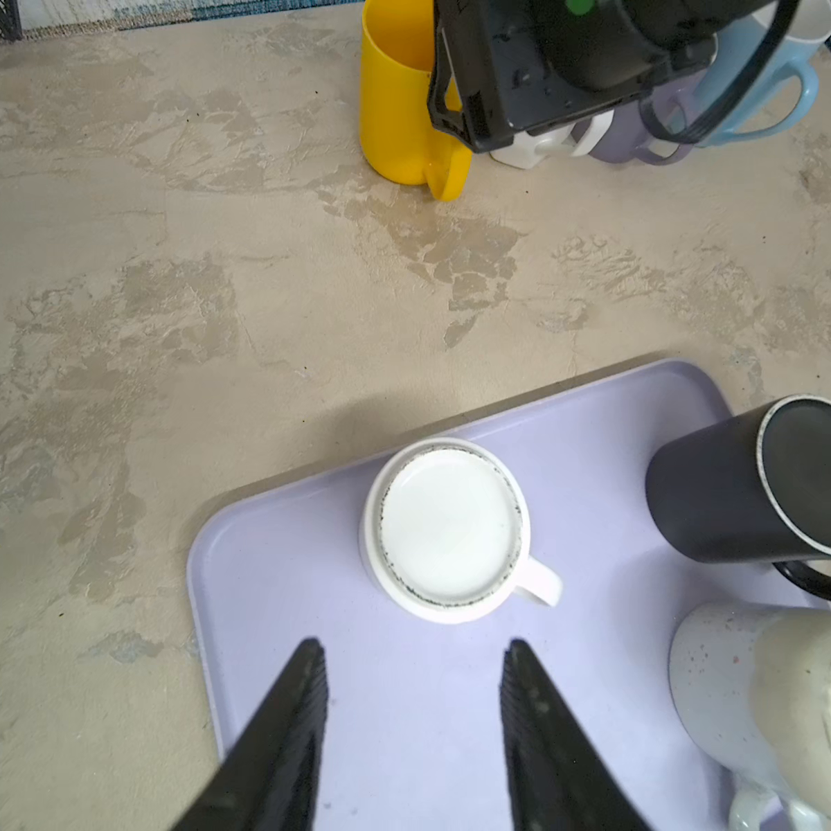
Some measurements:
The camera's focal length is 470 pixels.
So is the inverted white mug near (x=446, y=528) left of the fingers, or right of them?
Right
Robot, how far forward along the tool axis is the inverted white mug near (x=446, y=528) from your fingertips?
Approx. 11.1 centimeters
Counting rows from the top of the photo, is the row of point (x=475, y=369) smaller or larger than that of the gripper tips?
Smaller
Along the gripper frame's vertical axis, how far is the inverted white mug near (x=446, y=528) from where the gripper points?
6.2 centimeters down
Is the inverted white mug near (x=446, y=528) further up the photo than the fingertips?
Yes
